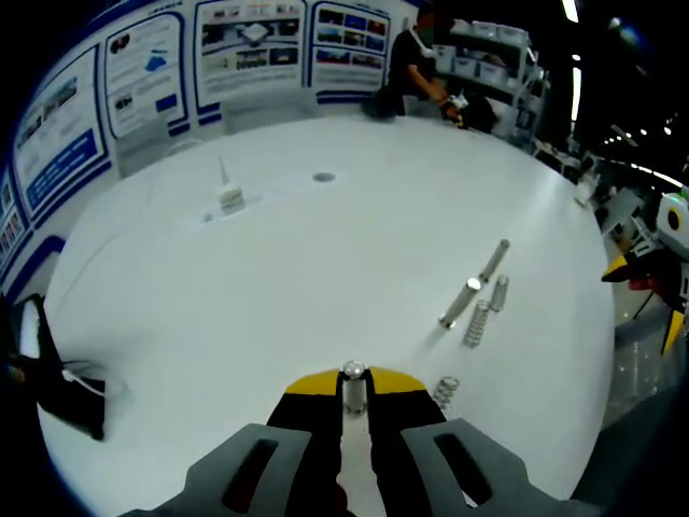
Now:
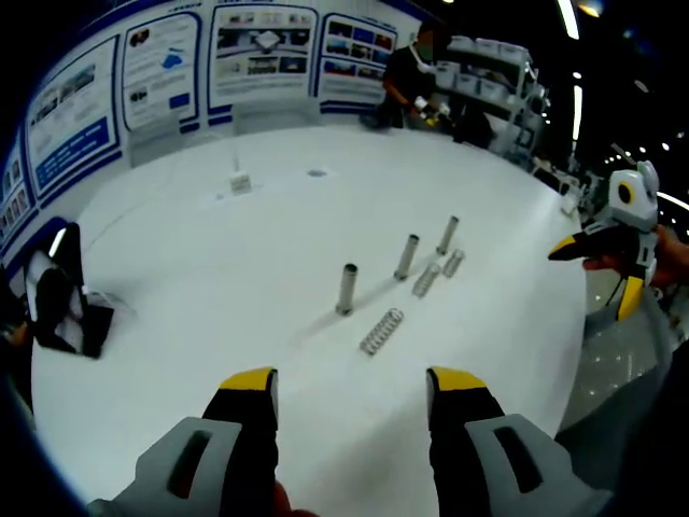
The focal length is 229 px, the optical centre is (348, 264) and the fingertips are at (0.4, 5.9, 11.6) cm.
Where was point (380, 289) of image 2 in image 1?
[424, 345]
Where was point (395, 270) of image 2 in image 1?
[441, 317]
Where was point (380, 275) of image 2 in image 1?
[422, 324]
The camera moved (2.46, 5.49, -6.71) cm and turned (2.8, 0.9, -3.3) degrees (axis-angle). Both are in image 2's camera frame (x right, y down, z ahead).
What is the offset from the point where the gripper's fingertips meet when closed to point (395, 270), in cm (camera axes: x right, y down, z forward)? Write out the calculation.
Match in image 1: (441, 317)
Lens distortion: small
Corrected for the turn = (441, 317) rotated by (-2.8, -0.9, 3.3) degrees = (434, 334)
Disparity in y = 334 - 270 = 64 px
Pixels from centre = 334 - 264 = 70 px
Depth = (focal length * move down - pixels from centre * move ahead) / disparity = (229 * 5.49 - 70 * (-6.71)) / 64 = (1257.21 - (-469.7)) / 64 = 1726.91 / 64 = 27.0 cm
Right of the camera ~ 5.7 cm
Down from the camera ~ 0.8 cm
From the fingertips = (right, down, depth) - fingertips = (5.7, 0.8, 27.0) - (0.4, 5.9, 11.6) = (5.3, -5.1, 15.4) cm
Between the fingers? no
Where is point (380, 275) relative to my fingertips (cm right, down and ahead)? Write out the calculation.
Match in image 1: (422, 324)
Lens distortion: small
Corrected for the turn = (422, 324) rotated by (-2.8, -0.9, 3.3) degrees = (415, 340)
Disparity in y = 340 - 275 = 65 px
Pixels from centre = 340 - 264 = 76 px
Depth = (focal length * move down - pixels from centre * move ahead) / disparity = (229 * 5.49 - 76 * (-6.71)) / 65 = (1257.21 - (-509.96)) / 65 = 1767.17 / 65 = 27.2 cm
Right of the camera = (x - centre x) * depth / focal length = (380 - 348) * 27.2 / 229 = 3.8 cm
Down from the camera = (y - centre y) * depth / focal length = (275 - 264) * 27.2 / 229 = 1.3 cm
From the fingertips = (right, down, depth) - fingertips = (3.8, 1.3, 27.2) - (0.4, 5.9, 11.6) = (3.4, -4.6, 15.6) cm
Between the fingers? no
